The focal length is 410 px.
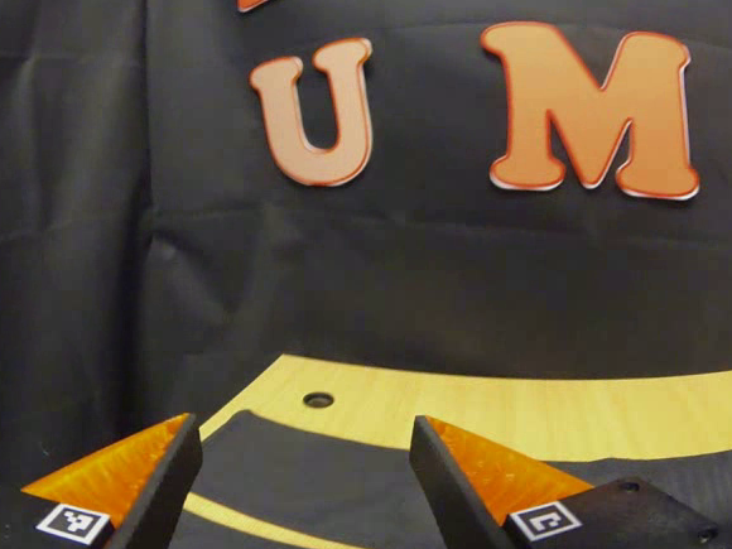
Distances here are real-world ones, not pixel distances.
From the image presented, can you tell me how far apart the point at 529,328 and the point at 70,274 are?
863 mm

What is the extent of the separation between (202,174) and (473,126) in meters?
0.565

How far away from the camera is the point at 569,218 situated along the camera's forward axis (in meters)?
0.570

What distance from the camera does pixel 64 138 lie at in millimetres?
585

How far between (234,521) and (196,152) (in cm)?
78.3

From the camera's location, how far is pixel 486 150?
0.606 metres

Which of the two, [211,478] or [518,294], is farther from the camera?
[518,294]

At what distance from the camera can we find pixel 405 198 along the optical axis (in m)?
0.684

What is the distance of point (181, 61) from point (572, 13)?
792mm

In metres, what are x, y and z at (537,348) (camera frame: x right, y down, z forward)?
(0.303, 0.149, 0.655)

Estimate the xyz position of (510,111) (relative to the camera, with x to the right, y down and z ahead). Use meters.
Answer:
(0.237, -0.281, 0.559)

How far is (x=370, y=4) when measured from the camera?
57.7 cm

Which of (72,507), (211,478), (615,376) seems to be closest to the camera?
(72,507)

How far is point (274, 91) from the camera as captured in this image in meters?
0.690

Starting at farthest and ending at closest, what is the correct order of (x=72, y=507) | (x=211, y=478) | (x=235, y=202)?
1. (x=235, y=202)
2. (x=211, y=478)
3. (x=72, y=507)

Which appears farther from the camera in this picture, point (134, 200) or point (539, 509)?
point (134, 200)

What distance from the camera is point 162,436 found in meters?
0.114

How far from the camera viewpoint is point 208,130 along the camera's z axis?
2.482 ft

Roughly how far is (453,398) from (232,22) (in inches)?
36.88

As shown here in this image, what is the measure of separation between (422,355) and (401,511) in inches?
15.49

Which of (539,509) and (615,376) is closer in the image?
(539,509)

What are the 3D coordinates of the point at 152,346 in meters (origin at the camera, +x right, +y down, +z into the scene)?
(-0.498, 0.203, 0.845)

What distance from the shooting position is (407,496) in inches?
16.82
